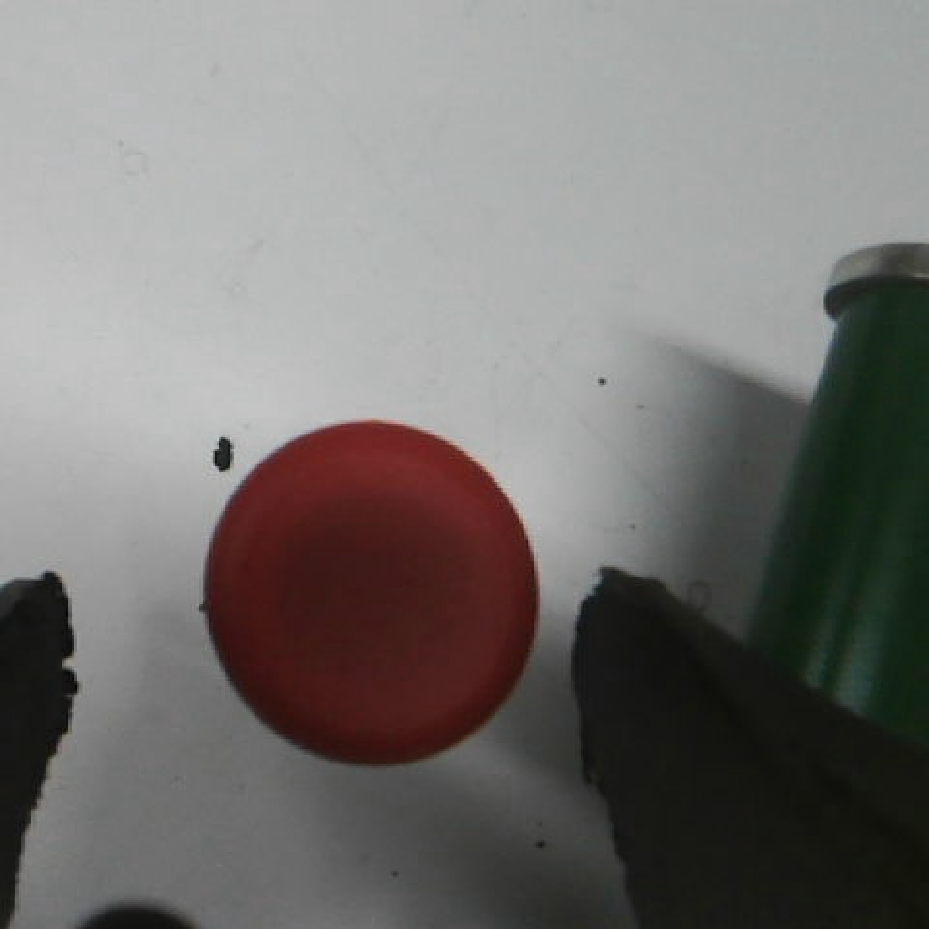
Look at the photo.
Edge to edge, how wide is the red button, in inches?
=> about 1.5 inches
